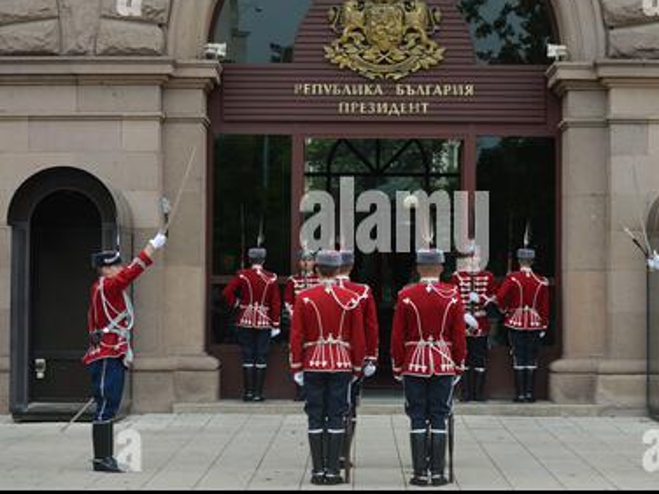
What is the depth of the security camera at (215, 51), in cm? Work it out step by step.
Edges: (203, 51), (226, 51)
Real size ≈ 28.5 cm
Apparent size = 226 − 203 = 23 px
Focal length ≈ 1410 px
Distance = focal length × real size / apparent size = 1410 × 28.5 / 23 = 1747.2 cm
